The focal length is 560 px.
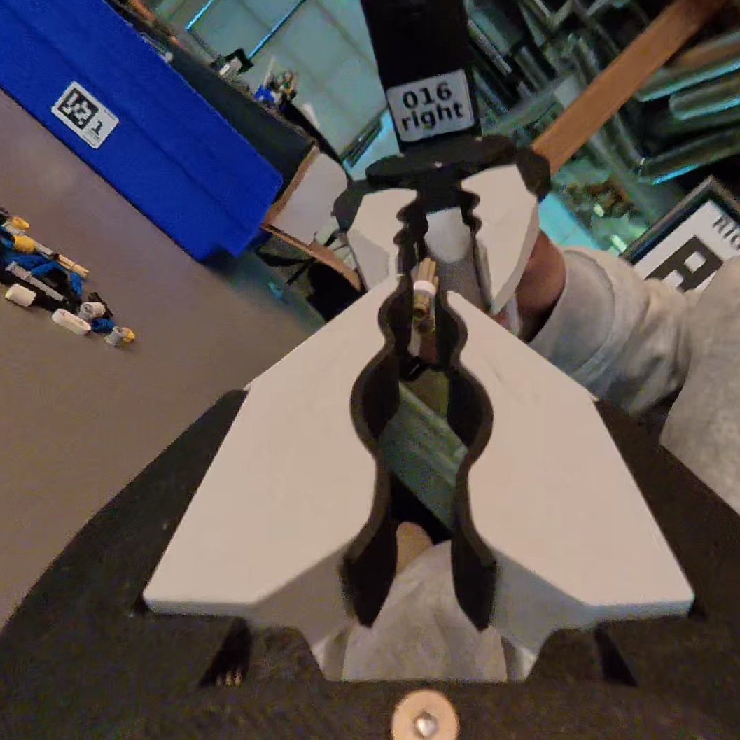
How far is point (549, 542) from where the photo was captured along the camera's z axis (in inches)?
2.75

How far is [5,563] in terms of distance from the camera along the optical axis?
6.49 inches

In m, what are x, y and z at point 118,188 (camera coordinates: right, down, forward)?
(-0.195, -0.146, 0.470)

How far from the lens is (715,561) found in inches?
2.58

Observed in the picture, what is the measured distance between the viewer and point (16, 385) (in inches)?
8.65

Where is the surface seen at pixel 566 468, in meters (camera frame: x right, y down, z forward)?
(0.029, 0.014, 0.079)

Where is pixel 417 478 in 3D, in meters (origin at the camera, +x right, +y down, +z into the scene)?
(0.044, 0.089, 0.470)

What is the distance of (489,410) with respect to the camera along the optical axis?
92mm

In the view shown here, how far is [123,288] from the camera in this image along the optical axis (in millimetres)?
345

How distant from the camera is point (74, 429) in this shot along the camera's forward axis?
22.3 cm

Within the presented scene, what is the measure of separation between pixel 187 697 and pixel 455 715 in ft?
0.08

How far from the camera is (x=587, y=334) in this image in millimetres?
348

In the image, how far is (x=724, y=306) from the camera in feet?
1.09
